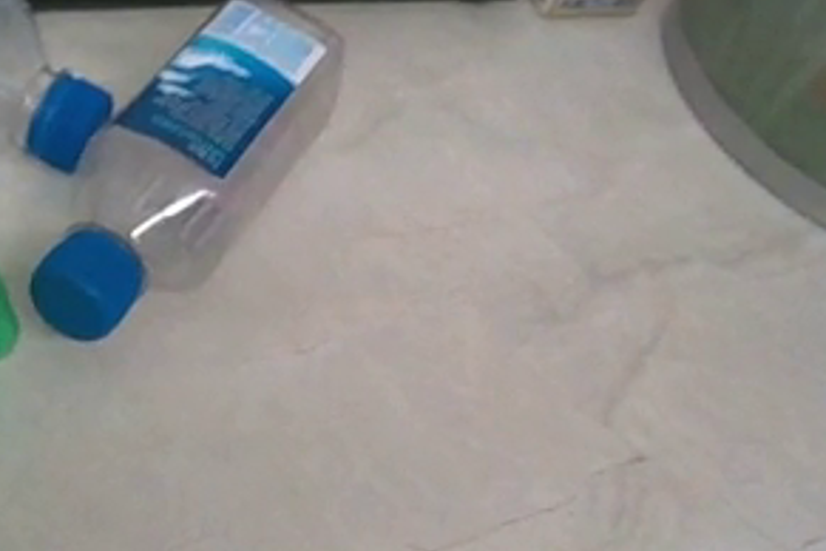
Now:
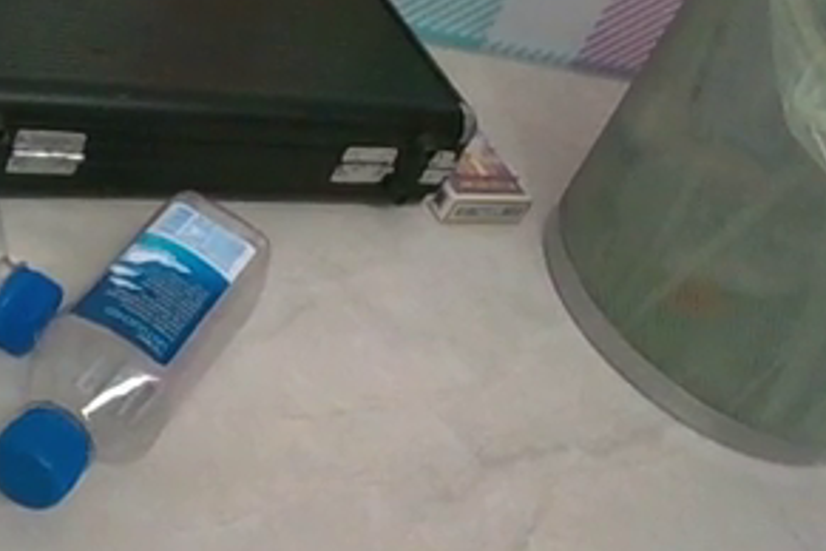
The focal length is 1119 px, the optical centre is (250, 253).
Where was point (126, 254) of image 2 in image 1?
[177, 58]
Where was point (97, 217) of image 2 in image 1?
[154, 27]
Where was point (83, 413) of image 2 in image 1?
[133, 235]
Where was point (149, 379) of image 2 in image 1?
[205, 194]
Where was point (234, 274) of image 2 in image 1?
[300, 76]
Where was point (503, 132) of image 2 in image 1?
out of view
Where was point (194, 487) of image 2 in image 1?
[266, 313]
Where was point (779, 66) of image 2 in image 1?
out of view
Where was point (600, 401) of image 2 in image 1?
[729, 208]
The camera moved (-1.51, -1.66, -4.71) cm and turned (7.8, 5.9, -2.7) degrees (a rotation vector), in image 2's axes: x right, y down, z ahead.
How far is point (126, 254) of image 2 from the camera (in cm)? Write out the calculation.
In image 1: (177, 58)
Lens distortion: small
Corrected for the turn = (177, 58) rotated by (-7.8, -5.9, 2.7) degrees = (68, 205)
Parallax in x = 68 − 126 = -58 px
Pixels from centre = 68 − 250 = -182 px
Depth = (focal length × move right − pixels from centre × move ahead) ÷ parallax = (1119 × (-1.51) − (-182) × (-4.71)) ÷ (-58) = (-1689.69 − 857.22) ÷ (-58) = -2546.91 ÷ (-58) = 43.9 cm
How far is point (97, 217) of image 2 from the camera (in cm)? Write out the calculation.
In image 1: (154, 27)
Lens distortion: small
Corrected for the turn = (154, 27) rotated by (-7.8, -5.9, 2.7) degrees = (46, 173)
Parallax in x = 46 − 97 = -51 px
Pixels from centre = 46 − 250 = -204 px
Depth = (focal length × move right − pixels from centre × move ahead) ÷ parallax = (1119 × (-1.51) − (-204) × (-4.71)) ÷ (-51) = (-1689.69 − 960.84) ÷ (-51) = -2650.53 ÷ (-51) = 52.0 cm
